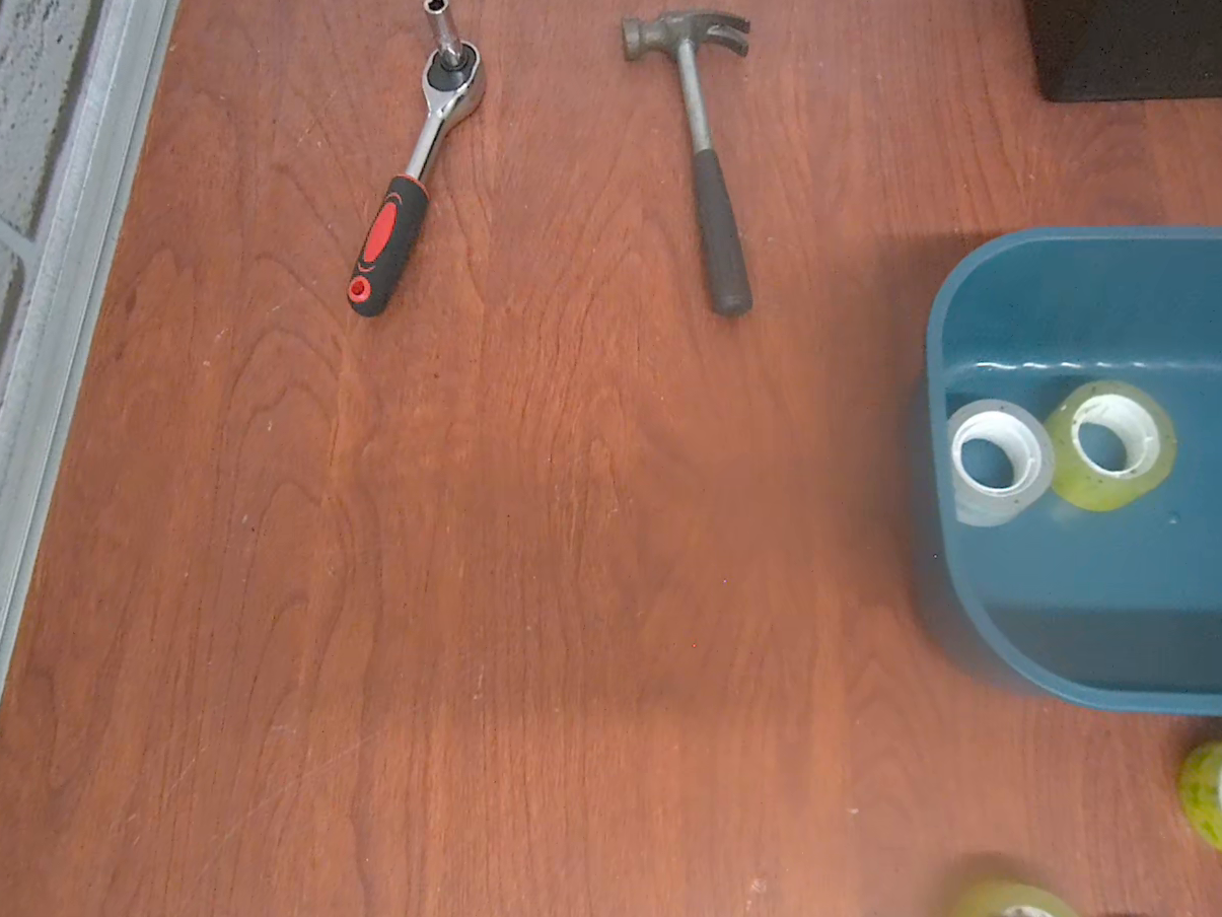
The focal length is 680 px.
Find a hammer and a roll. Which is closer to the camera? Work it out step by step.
Hammer: at (688, 27), depth ≈ 35.5 cm
Roll: at (1106, 404), depth ≈ 28.4 cm
Comparison: 28.4 < 35.5
Closer to the camera: roll
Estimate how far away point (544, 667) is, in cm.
28.4
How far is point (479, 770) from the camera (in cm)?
27.4
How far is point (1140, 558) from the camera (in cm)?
28.6
